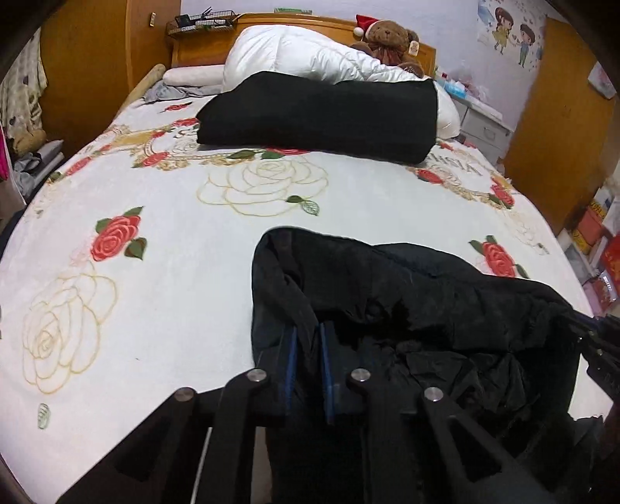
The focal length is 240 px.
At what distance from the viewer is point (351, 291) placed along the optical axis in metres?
0.149

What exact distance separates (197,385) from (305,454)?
105mm

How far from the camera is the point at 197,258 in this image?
0.235m

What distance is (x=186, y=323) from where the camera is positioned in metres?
0.188

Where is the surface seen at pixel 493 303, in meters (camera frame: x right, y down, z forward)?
(0.158, 0.032, 0.154)

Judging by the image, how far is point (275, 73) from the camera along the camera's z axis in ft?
1.423

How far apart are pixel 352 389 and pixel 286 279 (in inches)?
2.78

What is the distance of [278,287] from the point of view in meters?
0.123

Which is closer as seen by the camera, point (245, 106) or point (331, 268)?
point (331, 268)

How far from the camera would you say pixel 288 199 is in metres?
0.314

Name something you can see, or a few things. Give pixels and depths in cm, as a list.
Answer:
- folded black garment (317, 112): 38.2 cm

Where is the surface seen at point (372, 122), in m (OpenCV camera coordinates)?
(0.131, -0.285, 0.399)

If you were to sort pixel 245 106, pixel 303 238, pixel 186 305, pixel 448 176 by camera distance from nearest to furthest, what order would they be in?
1. pixel 303 238
2. pixel 186 305
3. pixel 245 106
4. pixel 448 176

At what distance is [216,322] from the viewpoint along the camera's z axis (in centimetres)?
19.4

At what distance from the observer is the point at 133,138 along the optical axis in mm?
456

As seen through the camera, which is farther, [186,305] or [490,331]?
[186,305]

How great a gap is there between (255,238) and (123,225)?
0.198 metres

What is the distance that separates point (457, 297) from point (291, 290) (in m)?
0.135
